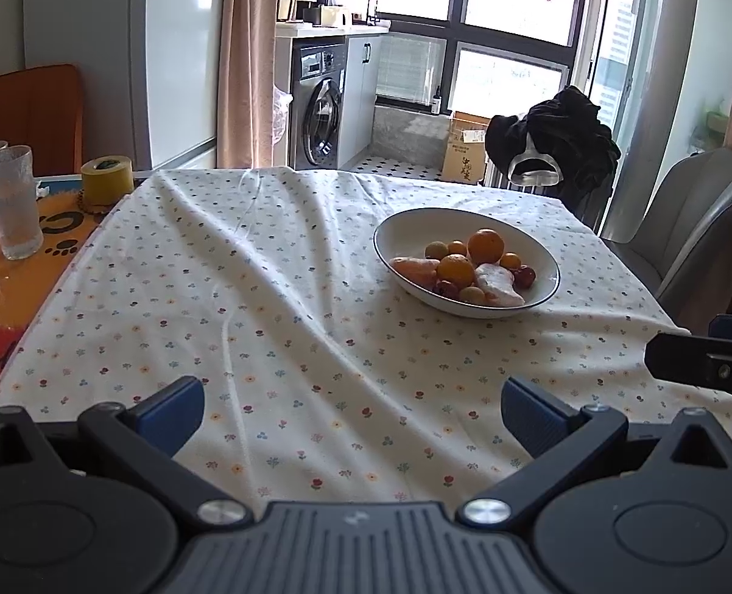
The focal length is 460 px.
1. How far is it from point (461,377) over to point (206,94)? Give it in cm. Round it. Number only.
118
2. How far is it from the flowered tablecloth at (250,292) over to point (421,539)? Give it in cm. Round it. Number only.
39
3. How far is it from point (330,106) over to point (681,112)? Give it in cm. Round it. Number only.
156
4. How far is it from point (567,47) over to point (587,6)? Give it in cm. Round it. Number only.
34
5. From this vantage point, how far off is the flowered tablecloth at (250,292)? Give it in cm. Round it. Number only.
43
